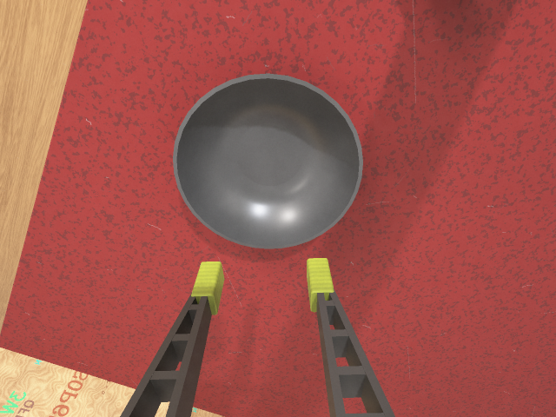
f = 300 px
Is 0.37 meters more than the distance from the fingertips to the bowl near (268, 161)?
yes

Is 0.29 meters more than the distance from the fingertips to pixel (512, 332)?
no

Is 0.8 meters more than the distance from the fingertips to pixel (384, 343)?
yes

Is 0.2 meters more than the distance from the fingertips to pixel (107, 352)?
no

